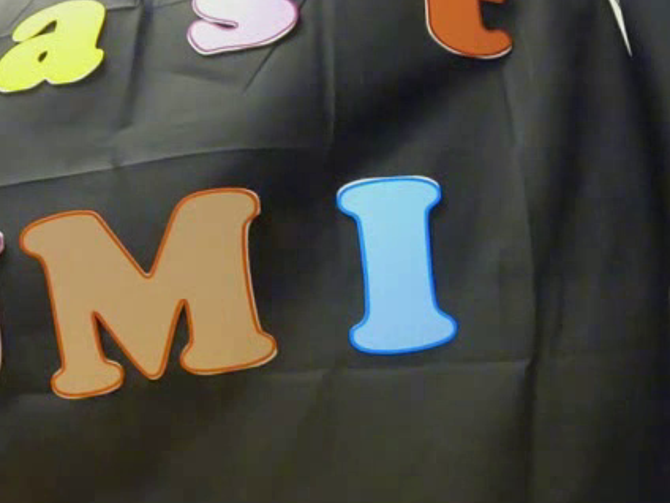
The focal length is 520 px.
**How much is the distance from the surface at (223, 143) to the surface at (86, 423), in centimetres?**
about 53.3 cm

**Please report the distance between the lens and the surface at (511, 451). Report lengths in centimetres.**
about 71.4 cm

**Let me know the depth of the surface at (506, 434). Report lengths in centimetres.**
about 71.8 cm

**Check if the surface at (468, 124) is closer to camera than the surface at (86, 423).**
no

**Let me check the distance from the surface at (468, 124) to the surface at (511, 451). Report lengths in centimetres.**
about 60.7 cm

**How far is the surface at (109, 255) from me, looking through this camera, in centimetres?**
about 74.5 cm

**Depth estimate for the surface at (266, 203), please. Report lengths in centimetres.**
about 78.0 cm

**Would you say the surface at (223, 143) lies more than 190 cm from where the camera is?**
no

